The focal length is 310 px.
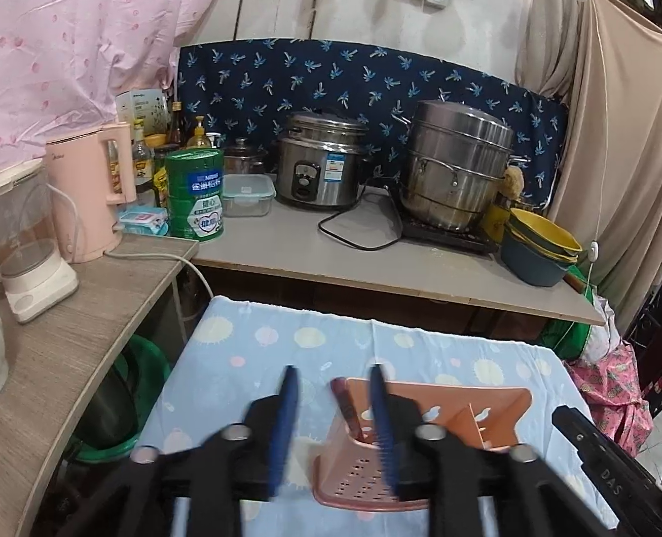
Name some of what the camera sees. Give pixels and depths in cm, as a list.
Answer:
- dark red chopstick (350, 409): 20.8 cm
- pink perforated utensil caddy (474, 409): 25.0 cm
- pale blue spotted cloth (251, 347): 41.9 cm

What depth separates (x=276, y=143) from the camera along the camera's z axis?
1056mm

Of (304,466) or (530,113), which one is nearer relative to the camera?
(304,466)

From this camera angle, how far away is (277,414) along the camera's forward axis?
8.4cm

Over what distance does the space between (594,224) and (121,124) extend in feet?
4.836

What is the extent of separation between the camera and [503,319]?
76.5 cm

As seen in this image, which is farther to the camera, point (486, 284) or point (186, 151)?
point (486, 284)

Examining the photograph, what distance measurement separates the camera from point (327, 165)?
0.777 metres

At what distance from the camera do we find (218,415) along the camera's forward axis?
1.032 ft

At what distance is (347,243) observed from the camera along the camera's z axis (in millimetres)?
713

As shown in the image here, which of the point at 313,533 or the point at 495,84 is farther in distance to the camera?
the point at 495,84

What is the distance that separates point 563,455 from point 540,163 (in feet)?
3.155

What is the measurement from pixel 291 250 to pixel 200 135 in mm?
531

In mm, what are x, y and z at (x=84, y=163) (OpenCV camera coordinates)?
(-422, -192, 389)

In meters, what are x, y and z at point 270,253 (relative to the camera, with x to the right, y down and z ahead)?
(-0.123, -0.031, 0.628)

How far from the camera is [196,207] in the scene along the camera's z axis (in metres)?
0.581

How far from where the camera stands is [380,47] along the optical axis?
82.9cm

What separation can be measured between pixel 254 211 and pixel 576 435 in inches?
29.87
